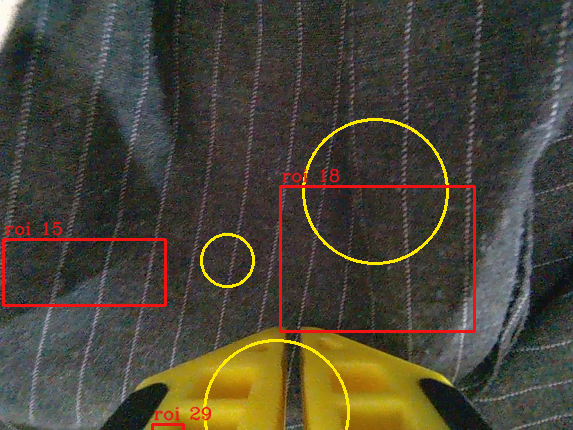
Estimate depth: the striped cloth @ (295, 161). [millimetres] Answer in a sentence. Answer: The z-distance from the camera to the striped cloth @ (295, 161) is 104 mm.
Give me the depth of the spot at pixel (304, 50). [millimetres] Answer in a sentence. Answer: From the viewpoint of this photo, the spot at pixel (304, 50) is 97 mm away.
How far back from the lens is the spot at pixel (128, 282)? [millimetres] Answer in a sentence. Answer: By my estimate, the spot at pixel (128, 282) is 110 mm from the camera.
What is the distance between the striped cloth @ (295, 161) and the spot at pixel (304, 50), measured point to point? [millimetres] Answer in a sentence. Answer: The vector from the striped cloth @ (295, 161) to the spot at pixel (304, 50) has a length of 31 mm.
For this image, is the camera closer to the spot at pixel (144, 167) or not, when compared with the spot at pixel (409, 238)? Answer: No
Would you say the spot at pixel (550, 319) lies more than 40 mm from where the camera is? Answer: Yes
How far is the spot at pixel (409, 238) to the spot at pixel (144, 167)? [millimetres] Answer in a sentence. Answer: Between the spot at pixel (409, 238) and the spot at pixel (144, 167), the distance is 78 mm.
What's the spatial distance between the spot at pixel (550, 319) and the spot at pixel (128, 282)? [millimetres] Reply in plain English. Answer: Straight-line distance, the spot at pixel (550, 319) to the spot at pixel (128, 282): 121 mm.
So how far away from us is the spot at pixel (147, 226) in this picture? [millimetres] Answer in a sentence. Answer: The distance between the lens and the spot at pixel (147, 226) is 109 mm.
